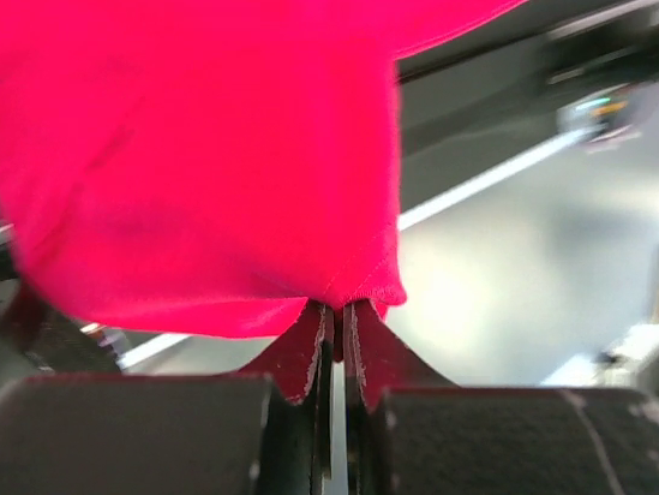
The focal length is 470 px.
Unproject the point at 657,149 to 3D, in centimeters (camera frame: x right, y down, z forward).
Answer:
(44.0, -13.1, 60.9)

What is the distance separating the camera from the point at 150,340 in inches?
13.92

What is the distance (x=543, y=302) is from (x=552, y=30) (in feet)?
1.043

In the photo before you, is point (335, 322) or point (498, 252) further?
point (498, 252)

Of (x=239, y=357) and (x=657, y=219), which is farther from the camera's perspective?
(x=657, y=219)

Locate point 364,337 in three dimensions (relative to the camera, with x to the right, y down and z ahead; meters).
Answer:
(0.007, 0.018, 0.097)

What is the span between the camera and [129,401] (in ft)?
0.112

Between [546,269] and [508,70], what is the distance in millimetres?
255

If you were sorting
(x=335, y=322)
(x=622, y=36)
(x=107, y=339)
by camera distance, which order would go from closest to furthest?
(x=335, y=322)
(x=107, y=339)
(x=622, y=36)

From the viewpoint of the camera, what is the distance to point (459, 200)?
18.07 inches

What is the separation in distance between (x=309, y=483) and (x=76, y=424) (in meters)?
0.041

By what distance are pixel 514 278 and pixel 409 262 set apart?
0.541ft

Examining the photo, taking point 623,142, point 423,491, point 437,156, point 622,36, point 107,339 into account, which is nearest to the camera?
point 423,491

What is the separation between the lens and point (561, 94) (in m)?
0.481

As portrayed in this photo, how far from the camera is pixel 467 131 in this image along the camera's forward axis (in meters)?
0.436

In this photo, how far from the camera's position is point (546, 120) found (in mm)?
482

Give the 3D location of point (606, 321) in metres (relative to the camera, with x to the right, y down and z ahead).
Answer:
(0.410, 0.109, 0.681)

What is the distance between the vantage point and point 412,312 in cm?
48.0

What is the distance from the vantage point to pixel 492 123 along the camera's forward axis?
17.61 inches

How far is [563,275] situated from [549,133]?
19.7cm

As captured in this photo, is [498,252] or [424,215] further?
[498,252]

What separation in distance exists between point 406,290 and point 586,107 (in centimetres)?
29.1

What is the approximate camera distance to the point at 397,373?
7.9cm
